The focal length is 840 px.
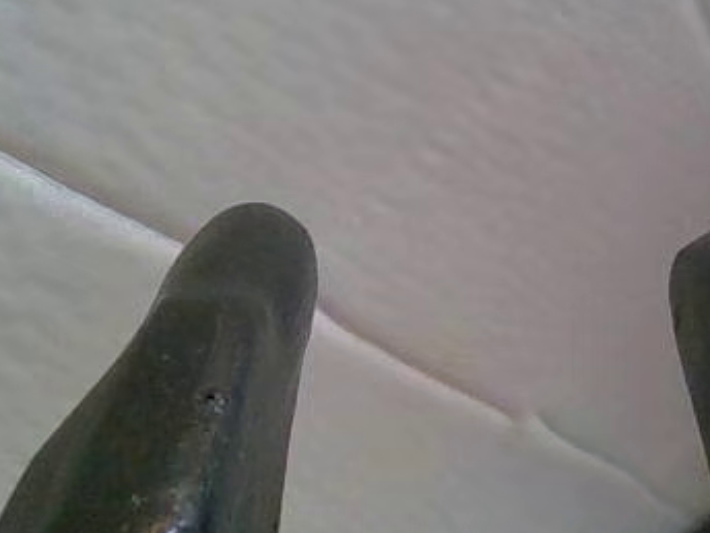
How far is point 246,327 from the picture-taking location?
7.5 centimetres

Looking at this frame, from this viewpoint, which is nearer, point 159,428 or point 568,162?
point 159,428

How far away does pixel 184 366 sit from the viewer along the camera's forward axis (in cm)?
6.9

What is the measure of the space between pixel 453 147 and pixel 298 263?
0.248ft

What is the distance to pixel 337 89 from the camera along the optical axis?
14.6 centimetres

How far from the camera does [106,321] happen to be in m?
0.155

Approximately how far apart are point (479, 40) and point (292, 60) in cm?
3.7

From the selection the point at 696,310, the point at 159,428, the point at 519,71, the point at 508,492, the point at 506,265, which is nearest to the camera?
the point at 159,428

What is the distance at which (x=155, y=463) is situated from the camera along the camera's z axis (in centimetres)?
6.2

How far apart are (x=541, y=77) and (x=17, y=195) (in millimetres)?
98

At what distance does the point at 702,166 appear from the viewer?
0.696ft

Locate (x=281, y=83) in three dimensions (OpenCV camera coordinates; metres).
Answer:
(-0.012, -0.030, 0.140)

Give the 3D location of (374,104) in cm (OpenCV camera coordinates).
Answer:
(0.4, -2.9, 15.1)

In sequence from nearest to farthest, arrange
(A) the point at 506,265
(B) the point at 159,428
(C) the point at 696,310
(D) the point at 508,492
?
(B) the point at 159,428 → (C) the point at 696,310 → (A) the point at 506,265 → (D) the point at 508,492

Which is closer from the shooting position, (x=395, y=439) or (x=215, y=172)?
(x=215, y=172)

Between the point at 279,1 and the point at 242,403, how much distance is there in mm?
81

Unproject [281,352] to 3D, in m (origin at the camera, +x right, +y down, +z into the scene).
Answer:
(-0.007, 0.008, 0.082)

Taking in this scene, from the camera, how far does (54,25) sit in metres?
0.118

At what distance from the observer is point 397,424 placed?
0.221 m

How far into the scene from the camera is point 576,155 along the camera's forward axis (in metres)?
0.185

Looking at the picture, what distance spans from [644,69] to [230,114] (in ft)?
0.308

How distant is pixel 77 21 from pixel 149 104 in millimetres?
17

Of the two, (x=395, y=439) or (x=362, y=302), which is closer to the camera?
(x=362, y=302)
